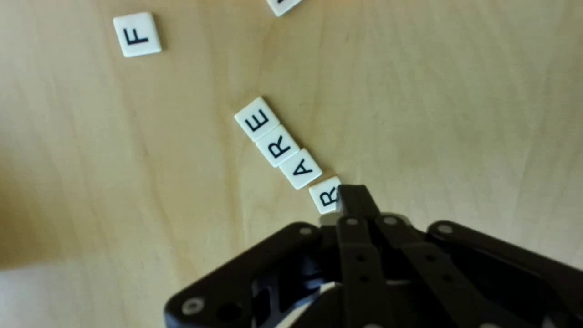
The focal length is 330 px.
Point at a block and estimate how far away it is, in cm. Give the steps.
Location: (134, 25)
Opposite edges: (118, 39), (156, 30)
Size in pixels = √((156 − 118)² + (39 − 30)²) = 39 px
Real size ≈ 2.0 cm
Depth = focal length × real size ÷ size in pixels = 330 × 2.0 ÷ 39 = 16.9 cm
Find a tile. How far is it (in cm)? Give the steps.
Location: (258, 121)
Opposite edges: (246, 106), (267, 133)
Size in pixels = √((267 − 246)² + (133 − 106)²) = 34 px
Real size ≈ 1.8 cm
Depth = focal length × real size ÷ size in pixels = 330 × 1.8 ÷ 34 = 17.5 cm
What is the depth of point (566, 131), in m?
0.18
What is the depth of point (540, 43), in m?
0.17
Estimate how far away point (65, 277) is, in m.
0.22
